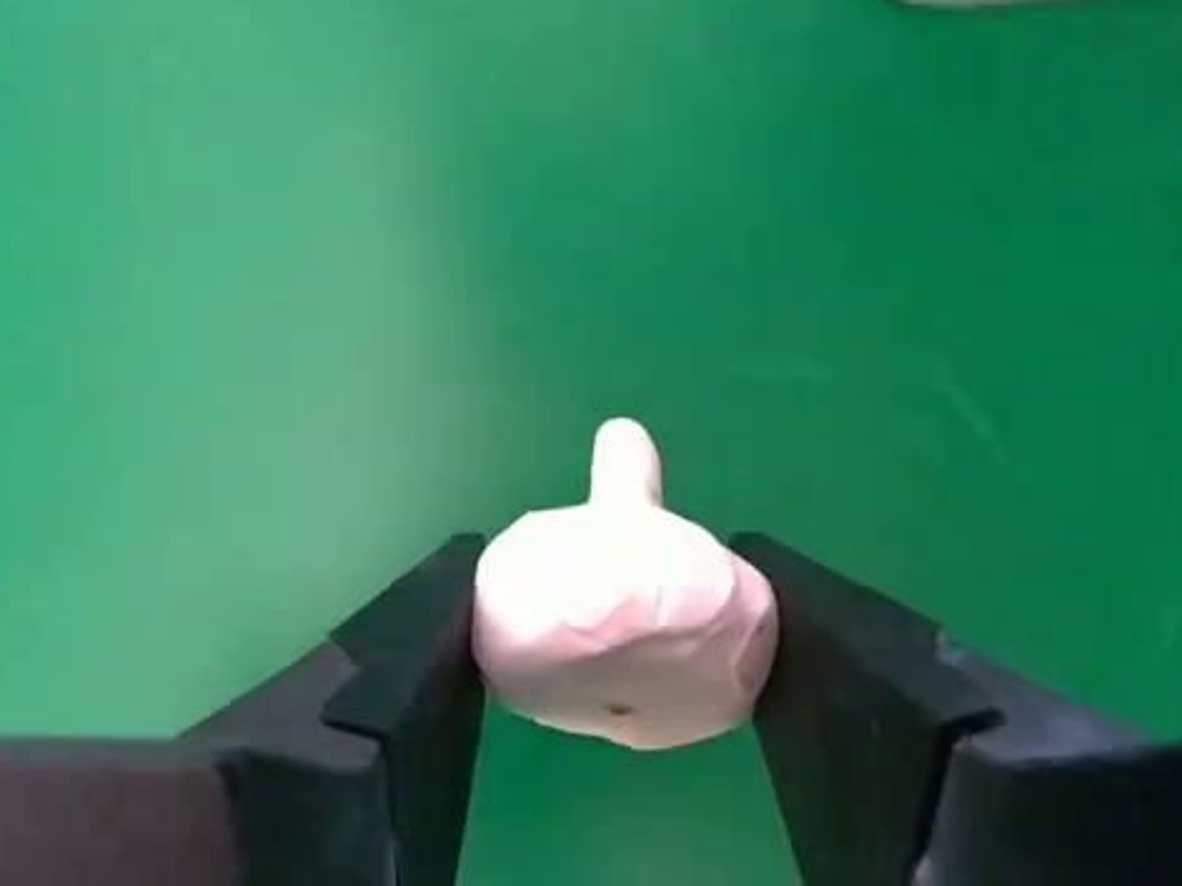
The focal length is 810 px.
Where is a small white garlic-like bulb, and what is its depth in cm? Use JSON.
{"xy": [619, 614], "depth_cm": 8.2}
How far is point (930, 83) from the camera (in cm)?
16.5
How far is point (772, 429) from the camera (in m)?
0.149
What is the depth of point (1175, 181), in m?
0.163
